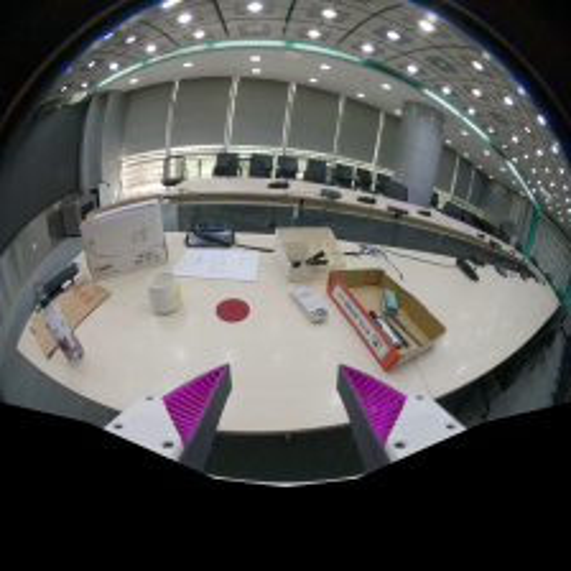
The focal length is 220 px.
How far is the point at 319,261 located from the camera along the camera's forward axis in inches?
26.80

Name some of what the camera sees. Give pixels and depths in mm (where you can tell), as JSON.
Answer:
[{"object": "red disc", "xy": [233, 309], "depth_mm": 580}, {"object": "white cup", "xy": [164, 294], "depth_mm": 492}, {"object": "table", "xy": [256, 358], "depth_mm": 464}, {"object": "small box", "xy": [309, 251]}, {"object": "open cardboard tray", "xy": [388, 312], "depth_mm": 617}, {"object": "white cardboard box", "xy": [121, 238], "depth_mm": 565}]

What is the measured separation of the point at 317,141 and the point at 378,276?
5.417m

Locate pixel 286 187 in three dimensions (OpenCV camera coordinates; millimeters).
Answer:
(-1, -953, 2049)

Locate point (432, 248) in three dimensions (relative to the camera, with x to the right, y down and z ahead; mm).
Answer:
(2069, -510, 2654)

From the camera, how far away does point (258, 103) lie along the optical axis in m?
3.808

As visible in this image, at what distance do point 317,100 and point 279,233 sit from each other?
556.1cm

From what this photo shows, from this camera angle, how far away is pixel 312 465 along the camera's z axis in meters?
0.948

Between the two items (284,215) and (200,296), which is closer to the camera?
(200,296)

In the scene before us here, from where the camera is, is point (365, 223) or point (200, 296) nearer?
point (200, 296)

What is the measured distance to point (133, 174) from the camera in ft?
12.382

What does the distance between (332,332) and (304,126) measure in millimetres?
5605

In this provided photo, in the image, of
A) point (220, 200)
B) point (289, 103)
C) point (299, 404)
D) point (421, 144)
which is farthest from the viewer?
point (289, 103)

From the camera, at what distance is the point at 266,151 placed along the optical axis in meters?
4.608

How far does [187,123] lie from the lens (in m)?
3.590

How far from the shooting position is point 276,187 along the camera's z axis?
80.21 inches

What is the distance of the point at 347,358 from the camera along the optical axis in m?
0.490

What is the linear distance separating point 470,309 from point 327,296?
0.691 m
